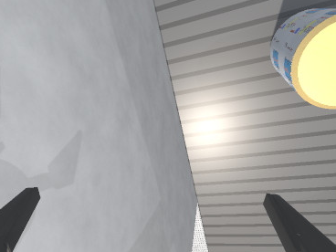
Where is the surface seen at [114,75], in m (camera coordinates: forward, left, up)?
(0.443, 0.091, 0.086)

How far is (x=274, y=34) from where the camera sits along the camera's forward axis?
12.35 inches

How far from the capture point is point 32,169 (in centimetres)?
22.9

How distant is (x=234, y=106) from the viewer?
1.158ft

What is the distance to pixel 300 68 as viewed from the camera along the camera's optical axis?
0.721 ft

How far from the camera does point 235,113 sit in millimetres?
356

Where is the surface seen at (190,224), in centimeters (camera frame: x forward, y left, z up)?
(86.4, -7.3, -33.0)

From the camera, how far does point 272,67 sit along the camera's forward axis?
0.327 m

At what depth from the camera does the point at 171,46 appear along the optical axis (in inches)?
13.22

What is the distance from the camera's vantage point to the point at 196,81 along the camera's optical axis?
34.8cm

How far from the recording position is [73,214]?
277 millimetres

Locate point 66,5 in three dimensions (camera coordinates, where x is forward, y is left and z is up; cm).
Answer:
(32.9, 12.9, 15.3)
